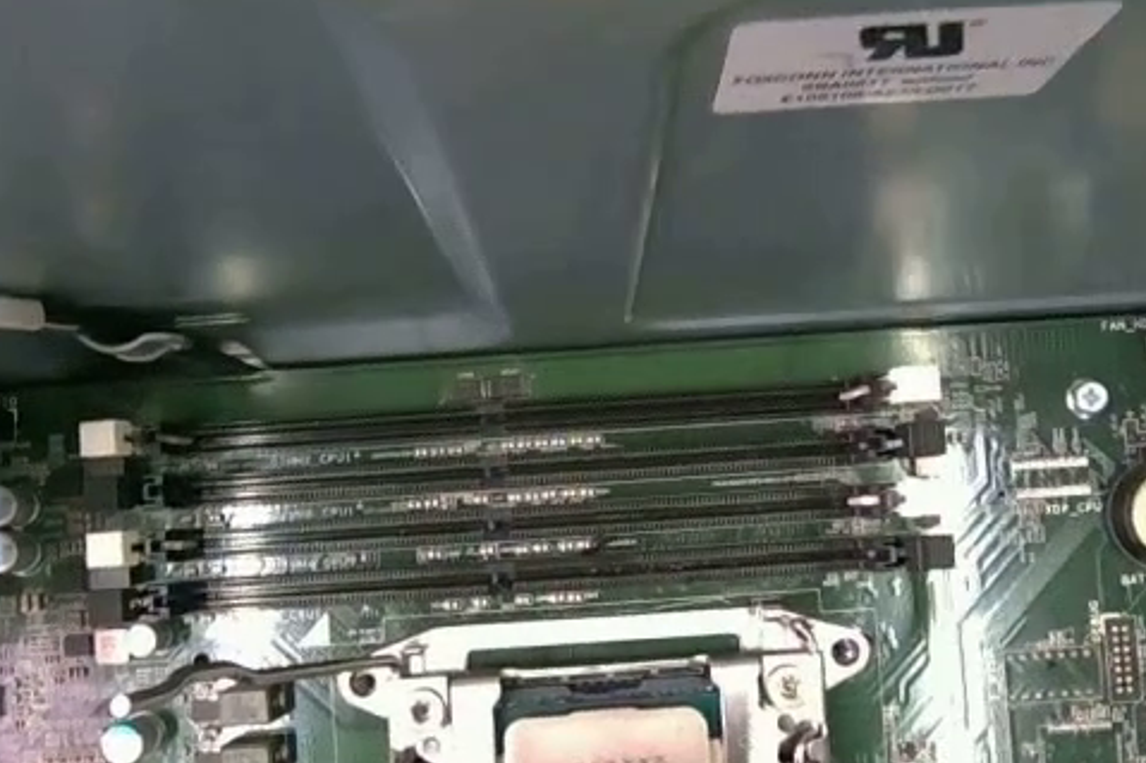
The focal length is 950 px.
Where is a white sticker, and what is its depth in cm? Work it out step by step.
Pixel: (965, 53)
Opposite edges: (723, 68), (1079, 46)
Apparent size = √((1079 − 723)² + (68 − 46)²) = 357 px
Physical size ≈ 3.0 cm
Depth = focal length × physical size ÷ apparent size = 950 × 3.0 ÷ 357 = 8.0 cm
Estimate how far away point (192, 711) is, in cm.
18.5
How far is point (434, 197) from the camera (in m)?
0.103
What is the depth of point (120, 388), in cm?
18.8
